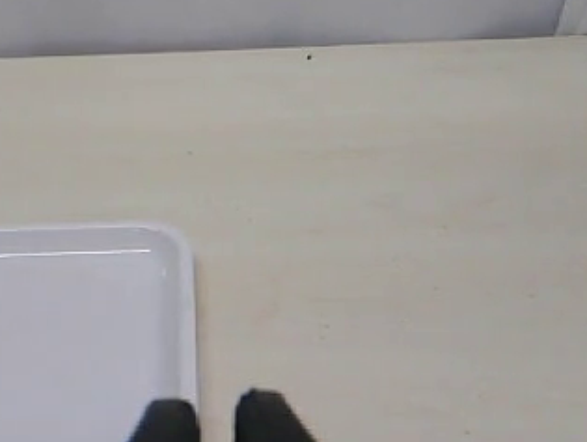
**Question:** depth from camera for the surface at (161,40)
[millimetres]
**Answer:** 716mm

**Question:** Is the separation between the surface at (181,148) and the camera under 250mm? Answer yes or no.
**Answer:** No

**Question:** Work out how far the surface at (496,193) is from the camera's viewpoint. [millimetres]
**Answer:** 553mm

**Question:** Range to the surface at (51,263)? [millimetres]
**Answer:** 470mm

**Question:** How far away does the surface at (491,323) sit from the point where this was shot? [millimetres]
**Answer:** 450mm

**Question:** How far is the surface at (491,323) located from the surface at (51,263)? [millimetres]
**Answer:** 222mm

